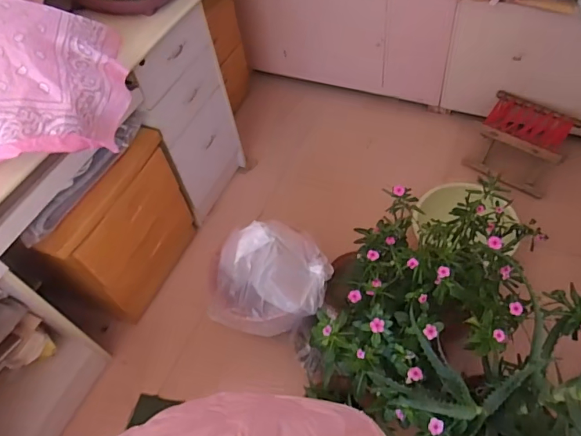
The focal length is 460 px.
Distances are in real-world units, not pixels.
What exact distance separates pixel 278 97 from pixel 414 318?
1336mm

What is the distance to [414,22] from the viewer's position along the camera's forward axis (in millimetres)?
1616

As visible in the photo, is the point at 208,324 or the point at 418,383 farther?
the point at 208,324

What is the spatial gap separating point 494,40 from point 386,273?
1.039m

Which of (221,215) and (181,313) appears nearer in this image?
(181,313)

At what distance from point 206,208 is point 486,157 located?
41.90 inches

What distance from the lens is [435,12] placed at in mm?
1538

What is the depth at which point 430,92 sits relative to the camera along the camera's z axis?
1.809 meters

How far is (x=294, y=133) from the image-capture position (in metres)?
1.938

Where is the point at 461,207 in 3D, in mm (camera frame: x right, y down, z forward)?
(433, -27, 1121)

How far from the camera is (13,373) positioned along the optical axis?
130.5 centimetres

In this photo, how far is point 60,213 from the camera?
3.661ft

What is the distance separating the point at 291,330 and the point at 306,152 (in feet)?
2.884

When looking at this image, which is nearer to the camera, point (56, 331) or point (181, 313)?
point (56, 331)

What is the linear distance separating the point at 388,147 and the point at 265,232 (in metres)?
0.915

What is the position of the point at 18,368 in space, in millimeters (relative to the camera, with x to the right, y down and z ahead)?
(-724, 402, 1288)

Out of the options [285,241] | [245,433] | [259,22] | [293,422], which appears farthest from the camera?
[259,22]

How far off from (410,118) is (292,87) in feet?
1.792

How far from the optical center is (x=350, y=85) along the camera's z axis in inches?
77.27

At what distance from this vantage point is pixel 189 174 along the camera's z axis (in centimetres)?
152.0

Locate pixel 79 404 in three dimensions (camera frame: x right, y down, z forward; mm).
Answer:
(-609, 539, 1387)

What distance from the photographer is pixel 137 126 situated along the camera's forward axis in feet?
4.080

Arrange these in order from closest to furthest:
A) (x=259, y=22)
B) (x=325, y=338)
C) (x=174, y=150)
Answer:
1. (x=325, y=338)
2. (x=174, y=150)
3. (x=259, y=22)
